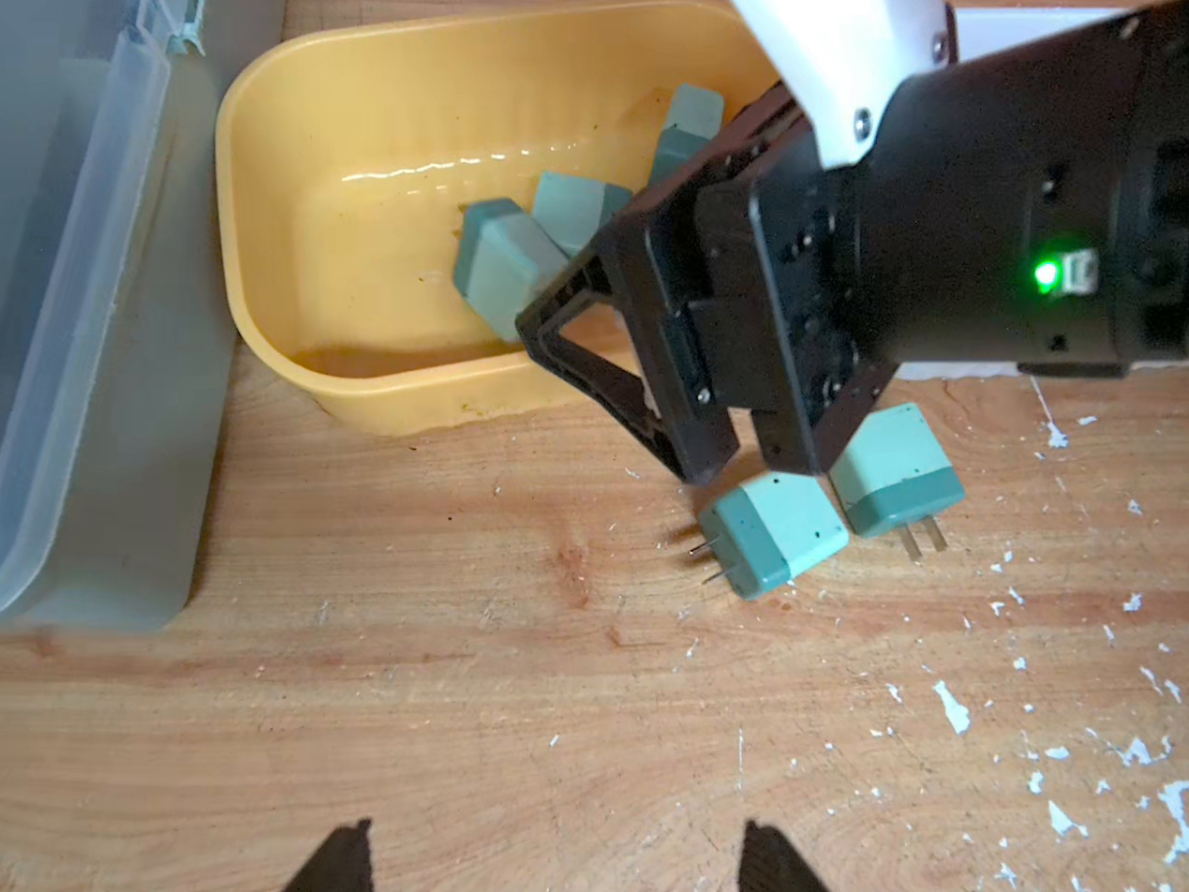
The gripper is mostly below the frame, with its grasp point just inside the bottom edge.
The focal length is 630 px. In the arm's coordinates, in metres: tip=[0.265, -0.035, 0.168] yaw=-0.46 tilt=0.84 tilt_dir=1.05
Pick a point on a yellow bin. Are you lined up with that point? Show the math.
Yellow bin: at (384, 125)
Going straight down, the gripper lands at: (521, 795)
Error right in the image ≈ -0.069 m
Error up in the image ≈ 0.277 m
Image right, in the arm's axes = (cos(yaw), sin(yaw)) = (cos(-0.46), sin(-0.46)) = (0.896, -0.444)
Image up, in the arm's axes = (-sin(yaw), cos(yaw)) = (0.444, 0.896)
Move = error right × image right + error up × image up = -0.069 × (0.896, -0.444) + 0.277 × (0.444, 0.896) = (0.061, 0.279) m
Target = tip + move = (0.265, -0.035) + (0.061, 0.279) = (0.326, 0.244) m
Length of the move = √(0.061² + 0.279²) = 0.286 m
Lined up (within 0.02 m)? 0.286 ≥ 0.02, so no
